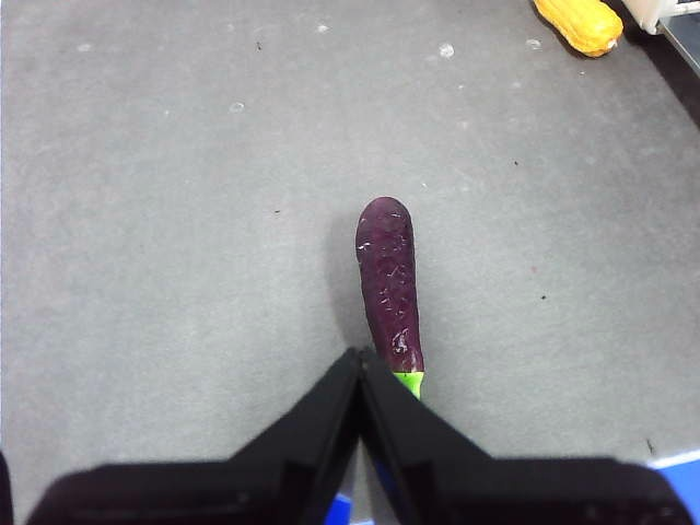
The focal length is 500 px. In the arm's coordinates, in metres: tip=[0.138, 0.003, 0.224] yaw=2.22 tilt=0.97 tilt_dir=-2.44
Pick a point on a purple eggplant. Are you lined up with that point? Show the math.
Purple eggplant: pixel (389, 279)
Going straight down, the gripper lands at: (391, 517)
Error right in the picture ≈ 0.007 m
Error up in the picture ≈ 0.138 m
Picture right, in the arm's axes = (cos(yaw), sin(yaw)) = (cos(2.22), sin(2.22)) = (-0.605, 0.797)
Picture up, in the arm's axes = (-sin(yaw), cos(yaw)) = (-0.797, -0.605)
Move = error right × picture right + error up × picture up = 0.007 × (-0.605, 0.797) + 0.138 × (-0.797, -0.605) = (-0.114, -0.078) m
Goal = tip + move = (0.138, 0.003) + (-0.114, -0.078) = (0.024, -0.075) m
Distance to move = √((-0.114)² + (-0.078)²) = 0.138 m
Lined up (within 0.02 m)? 0.138 ≥ 0.02, so no
